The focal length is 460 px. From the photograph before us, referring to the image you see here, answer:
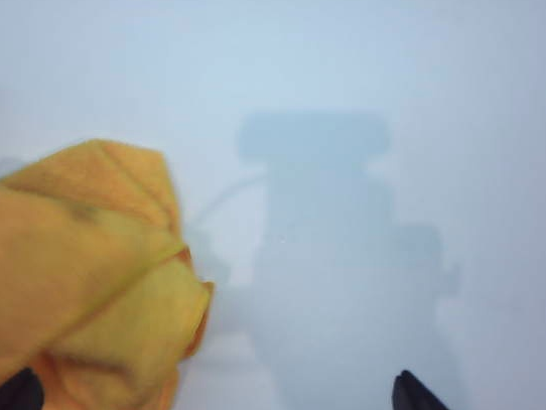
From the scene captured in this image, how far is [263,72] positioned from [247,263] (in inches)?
4.31

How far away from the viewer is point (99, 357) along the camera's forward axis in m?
0.199

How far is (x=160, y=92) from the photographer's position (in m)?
0.245

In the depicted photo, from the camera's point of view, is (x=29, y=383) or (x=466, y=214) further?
(x=466, y=214)

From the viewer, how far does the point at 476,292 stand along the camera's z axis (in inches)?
11.94

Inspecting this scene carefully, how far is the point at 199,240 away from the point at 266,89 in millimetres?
94

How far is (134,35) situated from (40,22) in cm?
4.5

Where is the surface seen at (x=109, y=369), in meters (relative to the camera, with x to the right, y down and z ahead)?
(-0.074, 0.074, 0.204)

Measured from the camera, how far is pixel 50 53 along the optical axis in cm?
22.9

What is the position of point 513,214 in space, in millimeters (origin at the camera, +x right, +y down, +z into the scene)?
(161, 6, 314)

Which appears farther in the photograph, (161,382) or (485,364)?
(485,364)

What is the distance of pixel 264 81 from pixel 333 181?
2.81 inches

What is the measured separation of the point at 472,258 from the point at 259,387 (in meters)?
0.160

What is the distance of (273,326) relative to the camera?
0.261m

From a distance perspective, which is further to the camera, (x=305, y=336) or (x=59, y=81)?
(x=305, y=336)

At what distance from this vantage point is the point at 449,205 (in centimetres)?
29.9

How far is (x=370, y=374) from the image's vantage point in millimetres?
278

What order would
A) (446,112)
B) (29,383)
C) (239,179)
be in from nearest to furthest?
(29,383)
(239,179)
(446,112)

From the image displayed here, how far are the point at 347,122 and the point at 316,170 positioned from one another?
3.6 centimetres

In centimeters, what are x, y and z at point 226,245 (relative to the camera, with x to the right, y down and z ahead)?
(-2.6, 2.2, 25.4)

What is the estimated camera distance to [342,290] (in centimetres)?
27.5

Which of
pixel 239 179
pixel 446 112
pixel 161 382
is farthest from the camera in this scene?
pixel 446 112

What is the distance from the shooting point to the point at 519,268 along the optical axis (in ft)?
1.030
